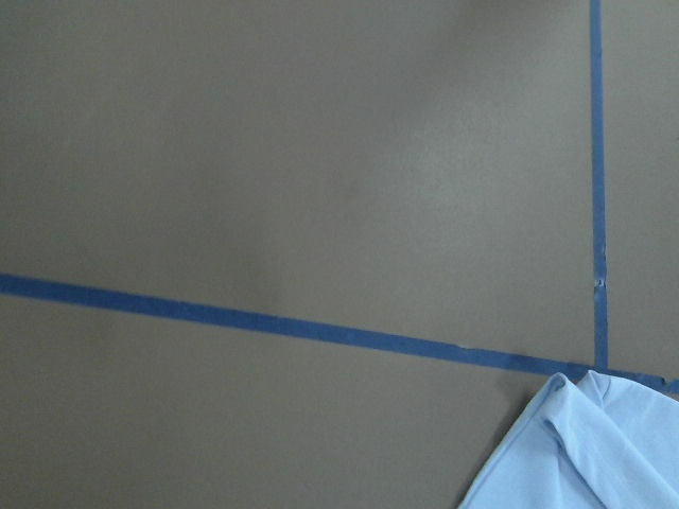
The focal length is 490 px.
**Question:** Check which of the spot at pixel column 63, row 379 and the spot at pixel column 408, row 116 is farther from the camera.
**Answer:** the spot at pixel column 408, row 116

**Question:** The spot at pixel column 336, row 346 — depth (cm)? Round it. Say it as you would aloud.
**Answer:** twenty-seven centimetres

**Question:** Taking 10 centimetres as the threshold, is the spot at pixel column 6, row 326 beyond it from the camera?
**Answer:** yes

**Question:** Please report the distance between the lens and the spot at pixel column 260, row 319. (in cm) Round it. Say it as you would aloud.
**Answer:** twenty-seven centimetres

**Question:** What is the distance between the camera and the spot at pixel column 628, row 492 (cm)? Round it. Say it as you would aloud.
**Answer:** twenty-nine centimetres

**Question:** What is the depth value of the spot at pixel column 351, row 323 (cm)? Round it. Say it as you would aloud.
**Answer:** twenty-eight centimetres

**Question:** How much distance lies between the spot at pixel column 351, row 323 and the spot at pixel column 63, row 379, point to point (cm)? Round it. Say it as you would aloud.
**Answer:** fifteen centimetres

